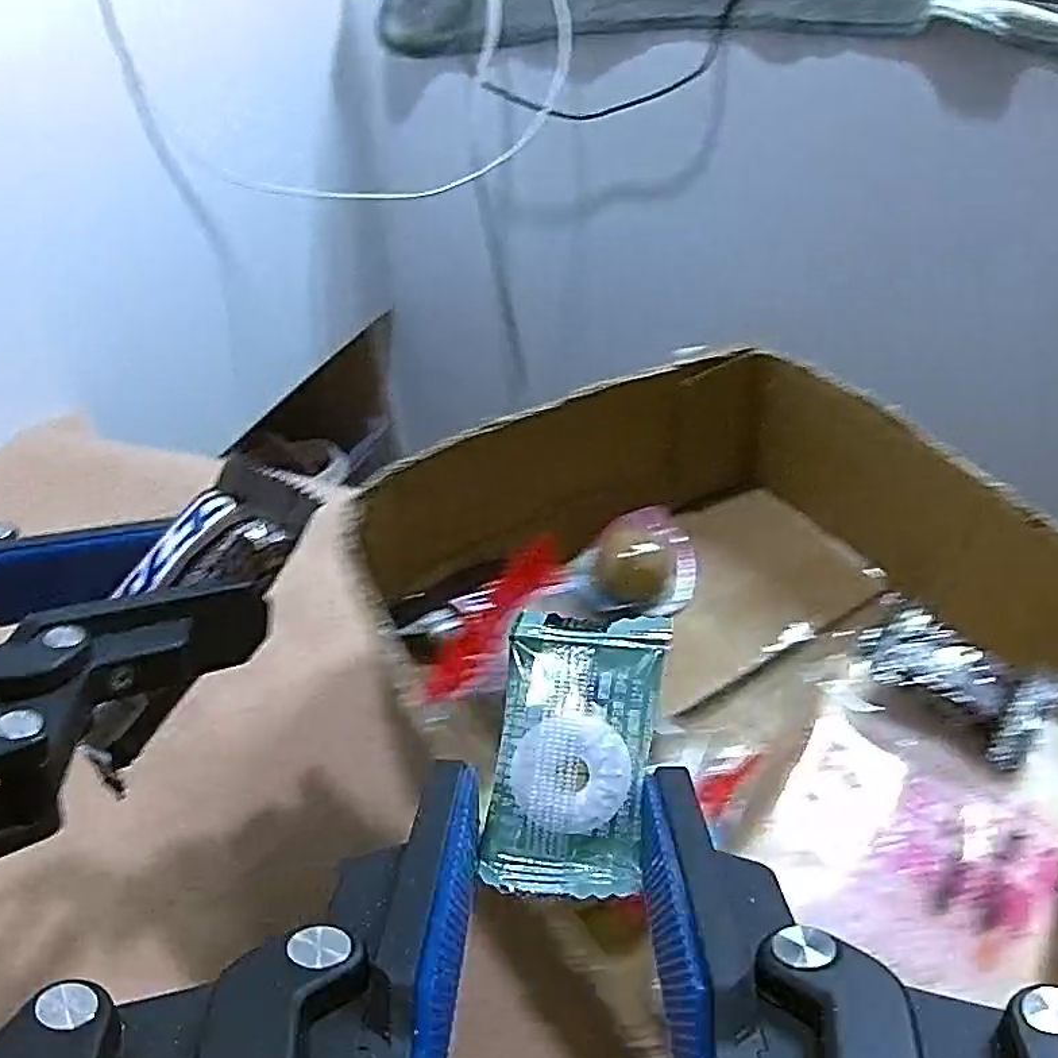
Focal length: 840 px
Q1. Depth estimate for the green mint packet, please. A rough figure will do. Tell me briefly.
A1. Somewhere near 120 millimeters.

Q2. gripper aperture needed for the green mint packet? A rough figure will do. Tell me briefly.
A2. 22 millimeters, roughly.

Q3. Need depth of the cardboard box at [810, 502] from the camera. A rough figure will do. Tell me briefly.
A3. Its depth is about 296 millimeters.

Q4. The green mint packet: how long? A rough figure will do. Tell me briefly.
A4. 43 millimeters, roughly.

